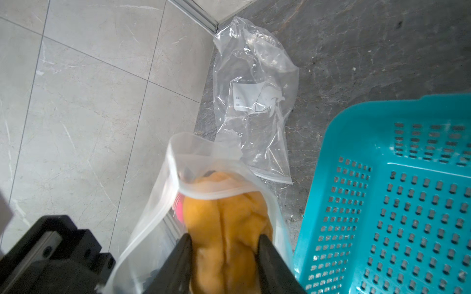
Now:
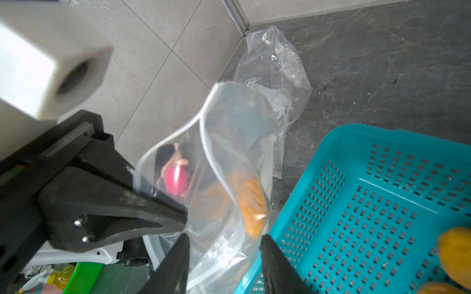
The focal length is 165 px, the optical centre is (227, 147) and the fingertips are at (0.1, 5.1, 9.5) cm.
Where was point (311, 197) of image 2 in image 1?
[333, 201]
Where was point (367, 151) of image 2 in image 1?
[390, 131]
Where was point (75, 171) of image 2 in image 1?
out of view
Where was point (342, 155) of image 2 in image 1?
[358, 144]
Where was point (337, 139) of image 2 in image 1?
[346, 125]
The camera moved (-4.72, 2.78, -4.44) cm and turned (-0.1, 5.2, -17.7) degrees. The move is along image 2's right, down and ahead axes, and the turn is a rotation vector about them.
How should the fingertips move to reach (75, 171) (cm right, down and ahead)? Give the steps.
Same point in image 1: out of view, so can't triangulate
Depth by eye: about 9.5 cm
Right of the camera = (x - centre x) * depth / focal length = (75 - 227) * 9.5 / 165 = -8.8 cm
Down from the camera = (y - centre y) * depth / focal length = (171 - 147) * 9.5 / 165 = 1.4 cm
Offset = (right, down, depth) - fingertips = (-8.8, 1.4, 9.5) - (0.1, 5.1, 9.5) = (-8.9, -3.7, 0.0) cm
Between the fingers? no
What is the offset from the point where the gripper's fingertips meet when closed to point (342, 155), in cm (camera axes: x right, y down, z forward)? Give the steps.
Same point in image 1: (358, 144)
Lens distortion: small
With the camera's turn undone = (358, 144) rotated by (0.1, -5.2, 17.7) degrees = (331, 179)
Shift in y = 179 - 155 = 24 px
Pixels from centre = 179 - 147 = 32 px
Depth = (focal length * move down - pixels from centre * move ahead) / shift = (165 * 2.78 - 32 * (-4.44)) / 24 = (458.7 - (-142.08)) / 24 = 600.78 / 24 = 25.0 cm
Right of the camera = (x - centre x) * depth / focal length = (342 - 227) * 25.0 / 165 = 17.4 cm
Down from the camera = (y - centre y) * depth / focal length = (155 - 147) * 25.0 / 165 = 1.2 cm
Offset = (right, down, depth) - fingertips = (17.4, 1.2, 25.0) - (0.1, 5.1, 9.5) = (17.3, -3.9, 15.5) cm
Between the fingers? no
